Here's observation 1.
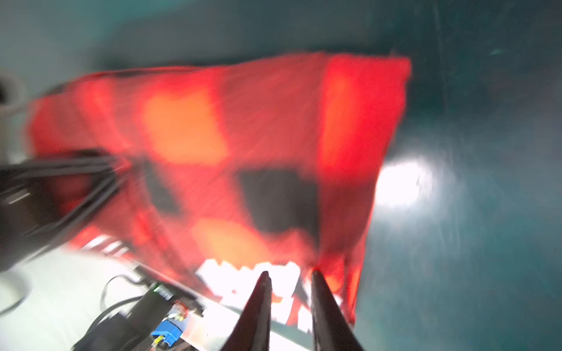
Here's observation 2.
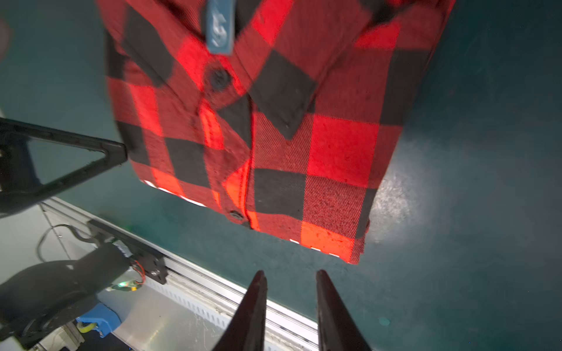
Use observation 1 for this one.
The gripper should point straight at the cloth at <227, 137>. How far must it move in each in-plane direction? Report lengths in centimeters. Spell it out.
left: three centimetres and up: six centimetres
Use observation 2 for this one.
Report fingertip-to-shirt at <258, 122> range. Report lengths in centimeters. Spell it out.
nine centimetres
